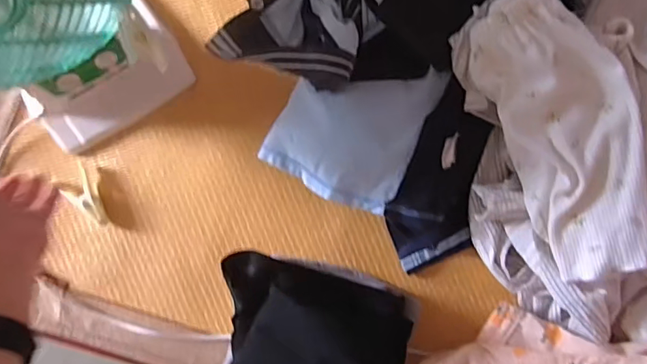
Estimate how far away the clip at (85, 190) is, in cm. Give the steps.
Edge pixels: (60, 182), (106, 224)
True span ≈ 8.0 cm
Apparent span = sqrt((106 - 60)^2 + (224 - 182)^2) = 62 px
Focal length ≈ 490 px
Depth = focal length * true span / apparent span = 490 * 8.0 / 62 = 63.2 cm
